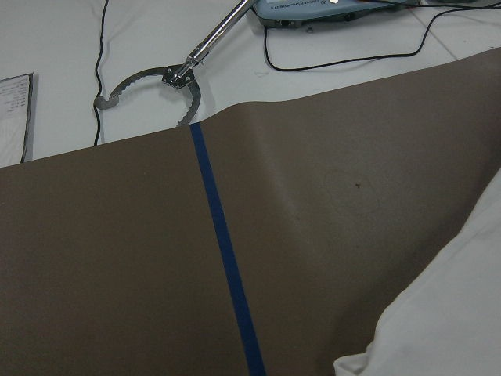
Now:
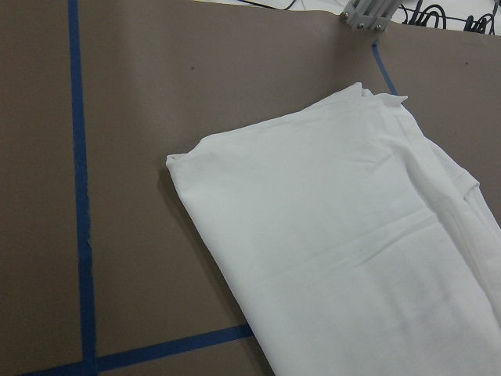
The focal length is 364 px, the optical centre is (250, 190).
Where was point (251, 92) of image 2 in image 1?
[446, 199]
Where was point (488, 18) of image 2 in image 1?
out of view
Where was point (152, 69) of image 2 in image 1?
[308, 202]
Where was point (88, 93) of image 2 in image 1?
[243, 261]
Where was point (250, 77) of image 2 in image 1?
[435, 175]
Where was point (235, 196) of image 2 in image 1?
out of view
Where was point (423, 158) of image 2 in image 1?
out of view
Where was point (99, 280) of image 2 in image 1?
out of view
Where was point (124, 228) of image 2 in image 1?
out of view
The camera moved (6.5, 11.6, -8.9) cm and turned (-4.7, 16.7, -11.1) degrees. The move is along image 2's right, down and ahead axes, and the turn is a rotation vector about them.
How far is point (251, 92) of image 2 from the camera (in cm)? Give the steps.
Same point in image 1: (446, 199)
Lens distortion: small
Corrected for the turn = (446, 199) rotated by (4.7, -16.7, 11.1) degrees = (323, 194)
Disparity in y = 194 − 92 = 102 px
Pixels from centre = 194 − 190 = 4 px
Depth = (focal length × move down − pixels from centre × move ahead) ÷ disparity = (364 × 11.6 − 4 × (-8.9)) ÷ 102 = (4222.4 − (-35.6)) ÷ 102 = 4258 ÷ 102 = 41.7 cm
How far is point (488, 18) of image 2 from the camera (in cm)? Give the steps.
Same point in image 1: out of view, so can't triangulate
Depth by eye ≈ 75.7 cm
